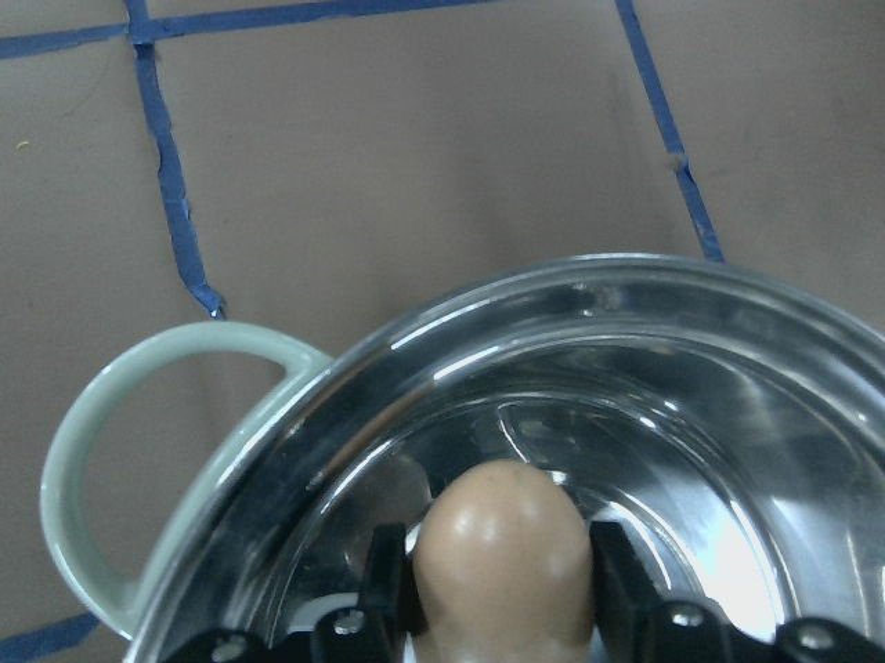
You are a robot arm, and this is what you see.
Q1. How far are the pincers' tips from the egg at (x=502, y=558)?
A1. approximately 2.8 cm

